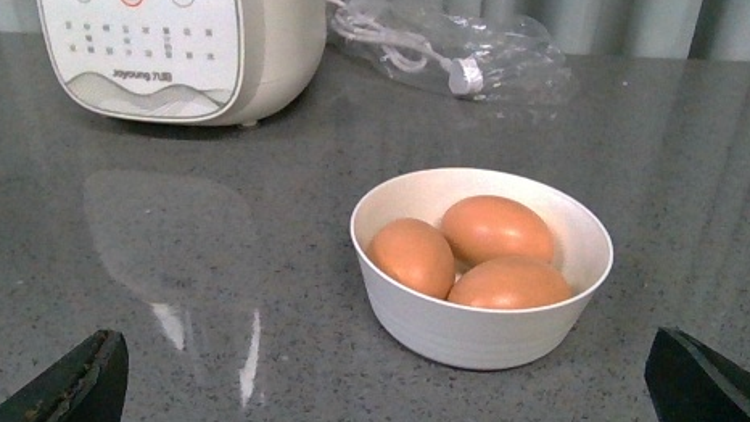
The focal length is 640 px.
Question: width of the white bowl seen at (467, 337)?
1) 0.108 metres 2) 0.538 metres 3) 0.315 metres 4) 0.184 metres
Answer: 1)

